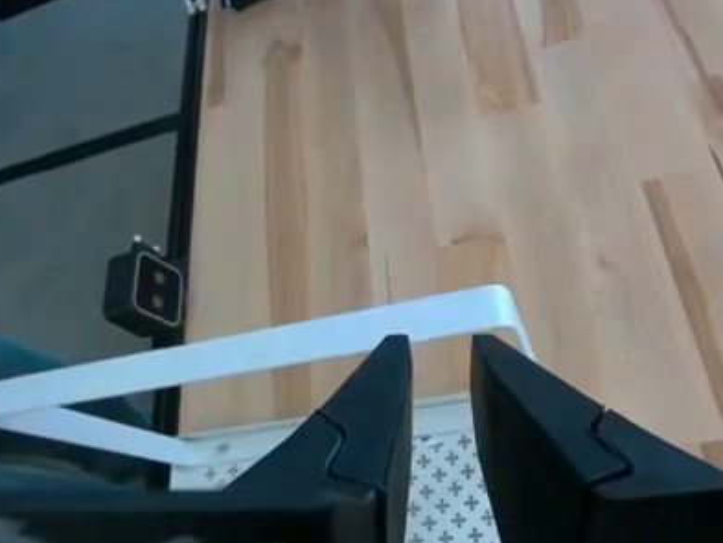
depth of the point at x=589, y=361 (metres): 0.32
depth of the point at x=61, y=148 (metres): 1.97
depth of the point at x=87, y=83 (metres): 2.07
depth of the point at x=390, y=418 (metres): 0.07
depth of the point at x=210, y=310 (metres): 0.43
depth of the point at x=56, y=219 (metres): 1.82
